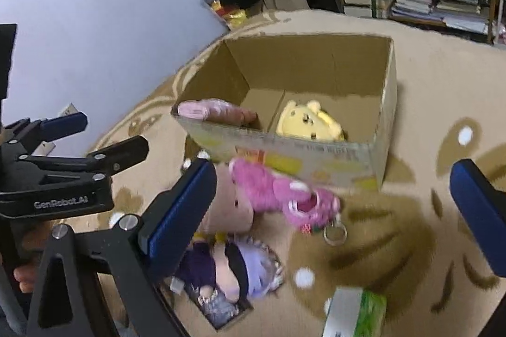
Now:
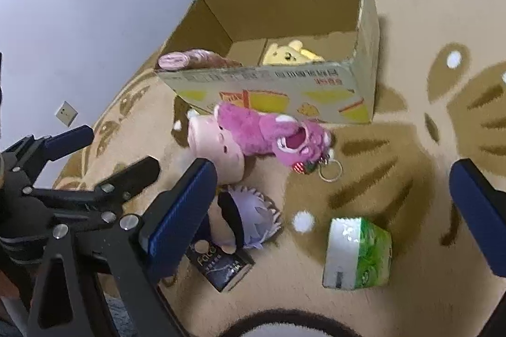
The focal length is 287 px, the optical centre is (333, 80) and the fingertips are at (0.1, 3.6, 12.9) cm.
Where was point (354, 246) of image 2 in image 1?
[354, 313]
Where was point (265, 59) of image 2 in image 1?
[282, 117]
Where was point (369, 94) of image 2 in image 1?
[380, 167]
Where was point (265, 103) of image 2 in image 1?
[279, 163]
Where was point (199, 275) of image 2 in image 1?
[198, 313]
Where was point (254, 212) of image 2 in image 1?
[260, 266]
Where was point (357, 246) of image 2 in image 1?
[356, 313]
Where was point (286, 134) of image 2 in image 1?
[298, 199]
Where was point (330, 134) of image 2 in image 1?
[339, 200]
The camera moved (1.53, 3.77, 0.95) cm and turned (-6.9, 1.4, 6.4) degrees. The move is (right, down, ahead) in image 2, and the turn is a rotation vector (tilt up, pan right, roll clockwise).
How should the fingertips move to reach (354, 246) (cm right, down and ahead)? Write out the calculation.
Match in image 1: (354, 313)
Lens distortion: too large to triangulate
Depth ≈ 17.1 cm
Right of the camera ≈ 1.4 cm
Down from the camera ≈ 11.3 cm
From the fingertips = (right, down, depth) - fingertips = (1.4, 11.3, 17.1) - (0.1, 3.6, 12.9) = (1.3, 7.7, 4.2) cm
Between the fingers? no
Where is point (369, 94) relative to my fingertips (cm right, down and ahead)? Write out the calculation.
Match in image 1: (380, 167)
Lens distortion: too large to triangulate
Depth ≈ 29.2 cm
Right of the camera = (x - centre x) * depth / focal length = (369 - 333) * 29.2 / 287 = 3.7 cm
Down from the camera = (y - centre y) * depth / focal length = (94 - 80) * 29.2 / 287 = 1.4 cm
From the fingertips = (right, down, depth) - fingertips = (3.7, 1.4, 29.2) - (0.1, 3.6, 12.9) = (3.6, -2.2, 16.3) cm
Between the fingers? no
